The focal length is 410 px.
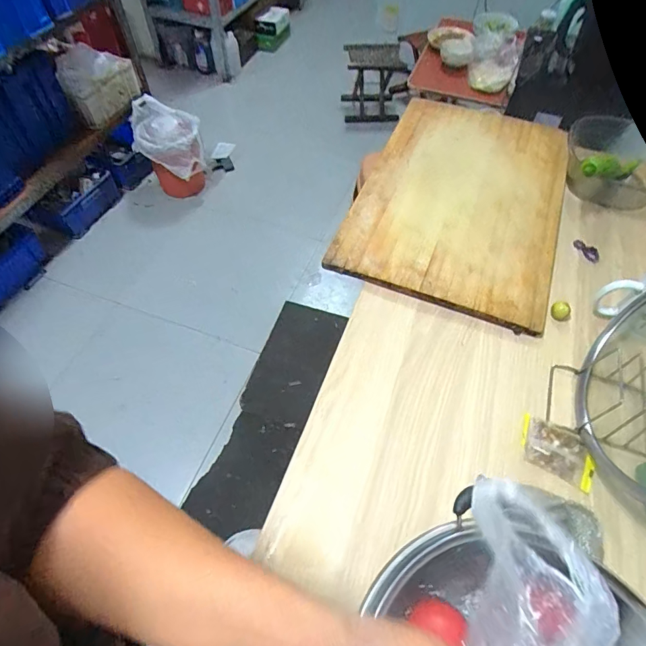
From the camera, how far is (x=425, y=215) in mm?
756

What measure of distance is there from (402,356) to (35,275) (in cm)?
167.0

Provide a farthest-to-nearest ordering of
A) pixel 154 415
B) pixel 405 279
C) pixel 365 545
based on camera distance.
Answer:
pixel 154 415 > pixel 405 279 > pixel 365 545

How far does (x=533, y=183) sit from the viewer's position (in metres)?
0.826

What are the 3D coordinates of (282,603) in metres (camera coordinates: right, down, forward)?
(-0.022, 0.148, 0.216)

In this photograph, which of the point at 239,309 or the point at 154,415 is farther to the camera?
the point at 239,309

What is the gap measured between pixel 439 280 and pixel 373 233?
14.6cm

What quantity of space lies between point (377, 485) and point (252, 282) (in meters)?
1.252

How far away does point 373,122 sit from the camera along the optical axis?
2519 millimetres

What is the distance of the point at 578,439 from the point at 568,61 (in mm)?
1122

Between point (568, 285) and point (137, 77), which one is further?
point (137, 77)

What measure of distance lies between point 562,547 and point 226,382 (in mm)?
1224

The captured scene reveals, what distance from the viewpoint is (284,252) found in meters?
1.676

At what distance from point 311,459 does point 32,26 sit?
6.311 feet

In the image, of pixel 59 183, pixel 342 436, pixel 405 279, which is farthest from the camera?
pixel 59 183

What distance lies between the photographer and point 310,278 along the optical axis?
5.331 ft

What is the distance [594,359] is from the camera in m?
0.588

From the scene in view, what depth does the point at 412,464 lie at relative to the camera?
1.737ft

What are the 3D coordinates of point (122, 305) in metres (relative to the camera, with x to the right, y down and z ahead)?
(-0.755, -0.065, 1.535)

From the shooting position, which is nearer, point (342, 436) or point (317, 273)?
point (342, 436)

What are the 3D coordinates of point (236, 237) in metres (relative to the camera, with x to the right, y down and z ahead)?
(-0.361, -0.355, 1.698)

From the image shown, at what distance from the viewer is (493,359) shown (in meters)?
0.618

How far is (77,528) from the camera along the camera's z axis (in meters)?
0.223
